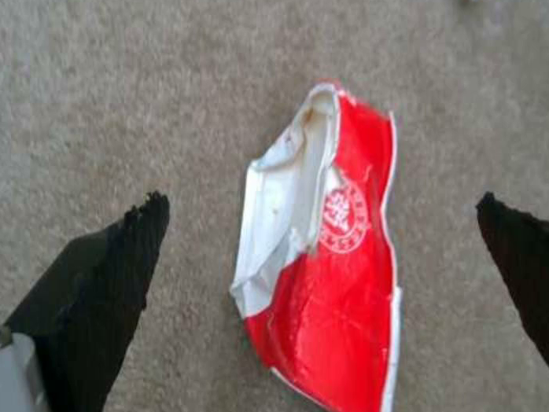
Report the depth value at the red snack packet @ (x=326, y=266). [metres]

0.209m.

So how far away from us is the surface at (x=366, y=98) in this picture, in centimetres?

29.2cm.

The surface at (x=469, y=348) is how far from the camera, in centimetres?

24.6cm.

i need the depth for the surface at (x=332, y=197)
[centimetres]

21.9cm.

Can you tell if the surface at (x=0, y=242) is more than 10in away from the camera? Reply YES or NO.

NO.

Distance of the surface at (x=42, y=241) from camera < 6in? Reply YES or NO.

NO.

